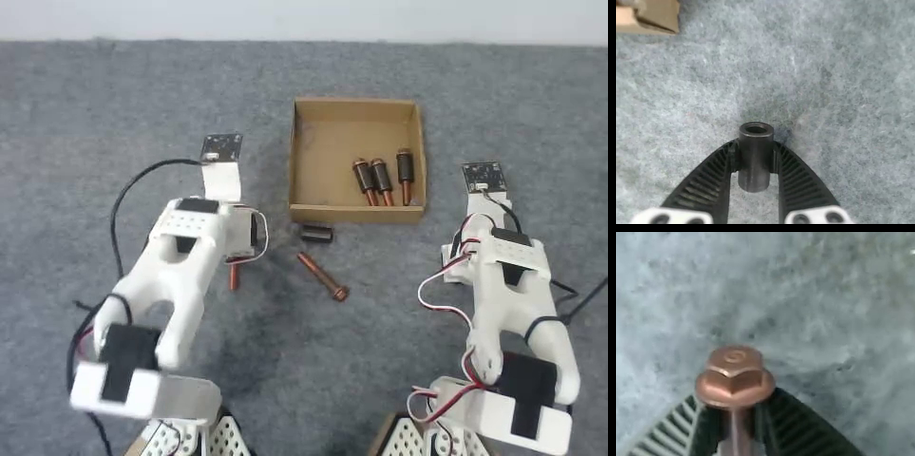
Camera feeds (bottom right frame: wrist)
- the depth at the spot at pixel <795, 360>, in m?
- Somewhere near 0.127 m.
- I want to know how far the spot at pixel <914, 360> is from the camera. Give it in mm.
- About 129 mm.
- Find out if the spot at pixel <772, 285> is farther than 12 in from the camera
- no
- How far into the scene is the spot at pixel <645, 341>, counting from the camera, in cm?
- 12.4 cm, roughly.
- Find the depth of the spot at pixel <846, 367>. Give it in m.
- The depth is 0.129 m.
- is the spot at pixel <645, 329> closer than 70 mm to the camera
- no
